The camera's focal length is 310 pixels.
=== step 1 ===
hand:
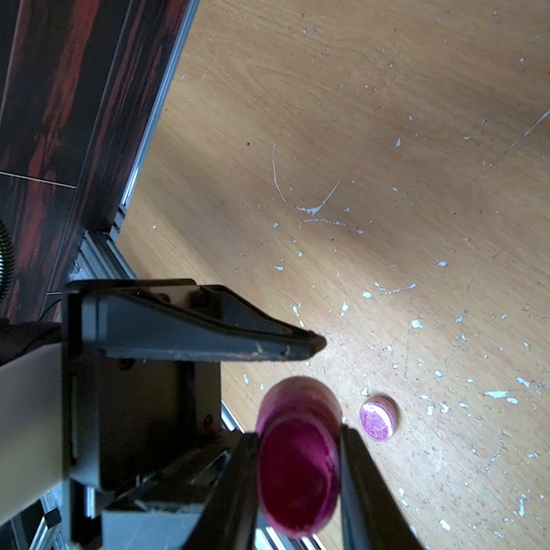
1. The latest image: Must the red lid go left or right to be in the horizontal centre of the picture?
Left.
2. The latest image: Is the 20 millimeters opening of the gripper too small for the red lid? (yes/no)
Yes.
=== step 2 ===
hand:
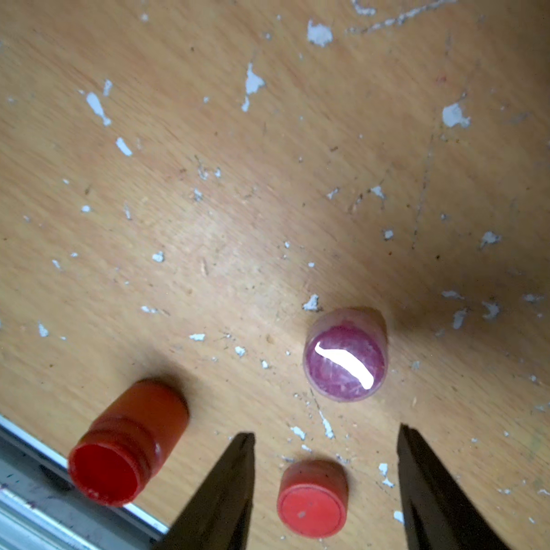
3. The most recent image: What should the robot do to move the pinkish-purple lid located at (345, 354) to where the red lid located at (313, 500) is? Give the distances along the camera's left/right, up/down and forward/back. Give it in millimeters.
12 millimeters left; 69 millimeters down; 28 millimeters forward.
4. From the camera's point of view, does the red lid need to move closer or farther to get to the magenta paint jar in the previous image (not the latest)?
Closer.
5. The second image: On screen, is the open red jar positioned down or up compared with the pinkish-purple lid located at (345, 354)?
Down.
